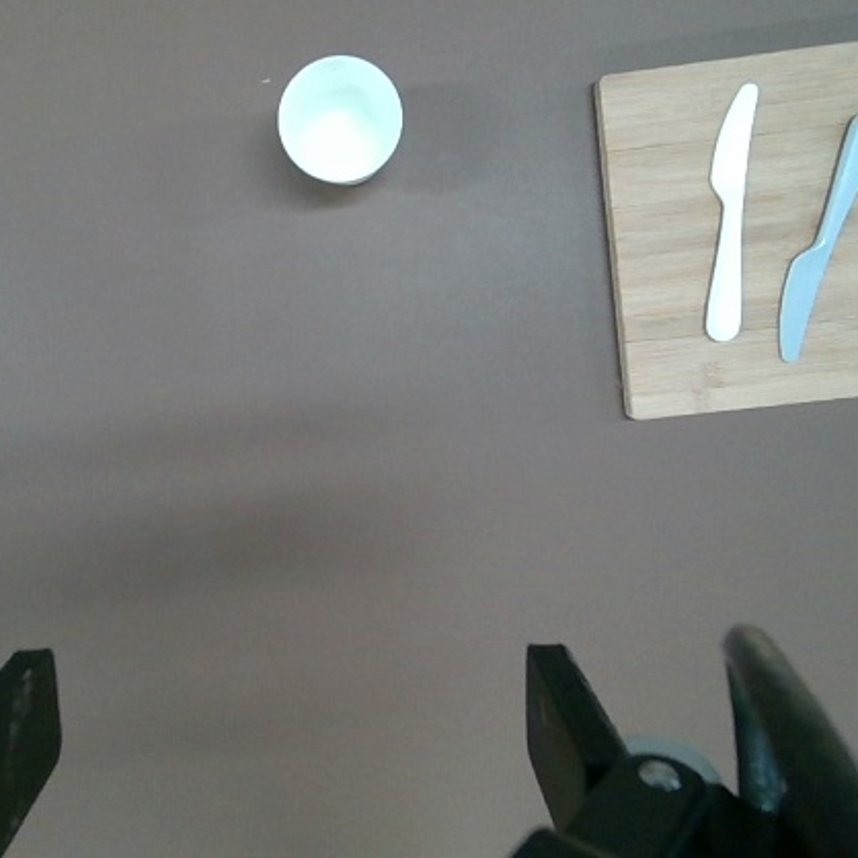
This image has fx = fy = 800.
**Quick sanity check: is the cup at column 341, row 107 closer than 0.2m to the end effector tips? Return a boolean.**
false

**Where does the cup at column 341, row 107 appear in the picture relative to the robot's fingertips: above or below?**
above

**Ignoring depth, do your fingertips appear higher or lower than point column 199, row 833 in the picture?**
higher

